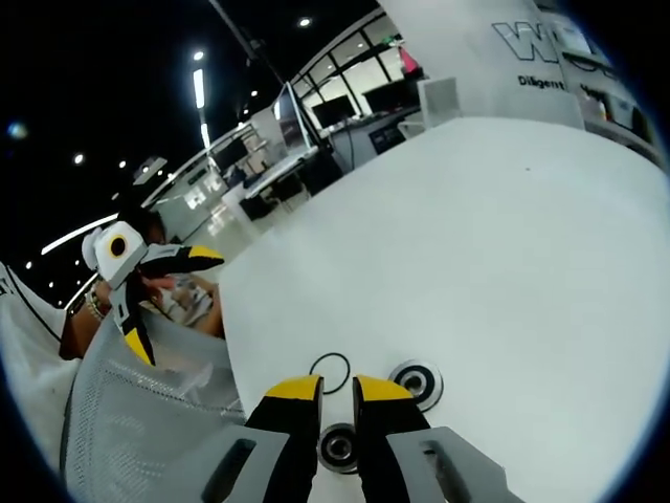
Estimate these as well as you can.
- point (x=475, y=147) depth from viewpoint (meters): 0.431
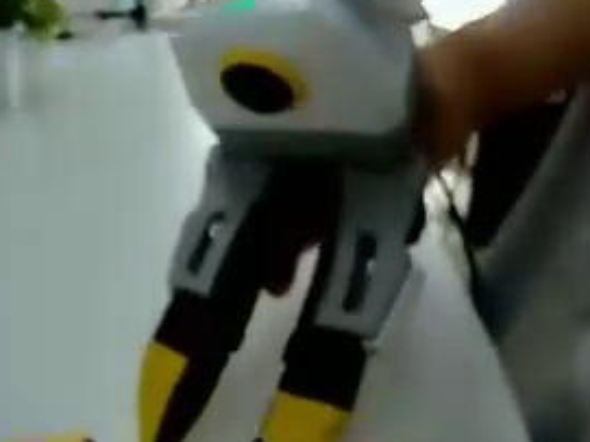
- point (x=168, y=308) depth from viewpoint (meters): 0.166
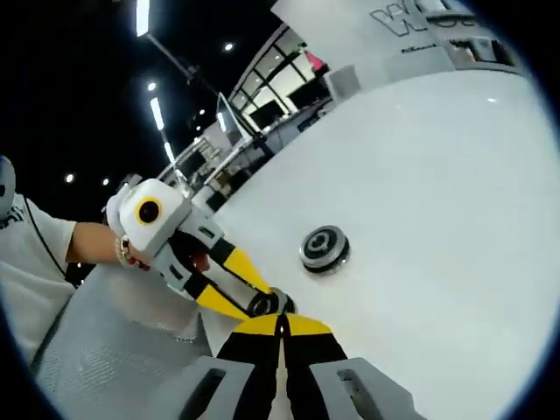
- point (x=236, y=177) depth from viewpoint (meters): 3.922
